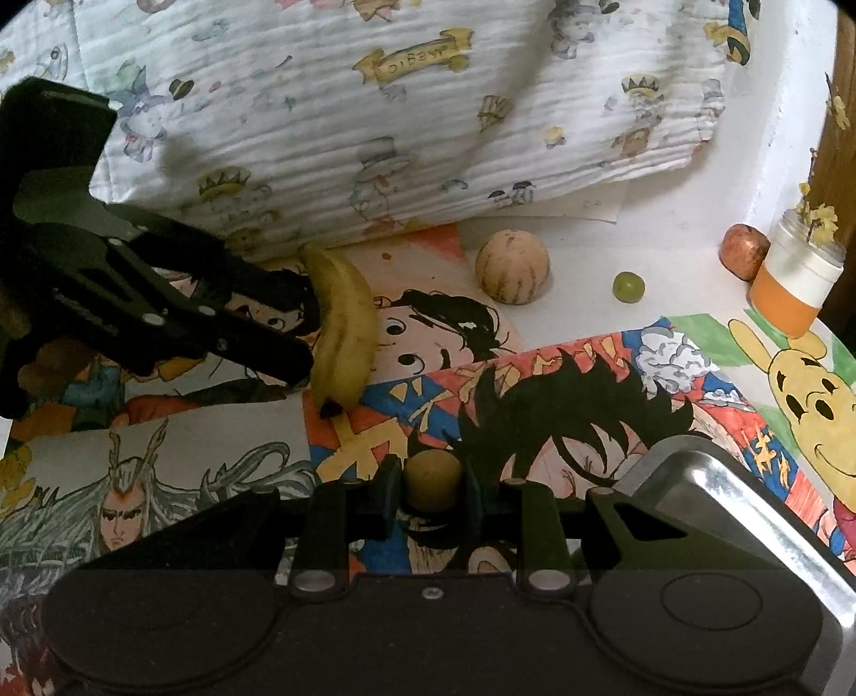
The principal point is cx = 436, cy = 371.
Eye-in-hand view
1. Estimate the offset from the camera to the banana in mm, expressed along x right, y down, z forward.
(-43, -18, 189)
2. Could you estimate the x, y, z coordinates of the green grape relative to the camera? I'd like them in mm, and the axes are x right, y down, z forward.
(151, -65, 278)
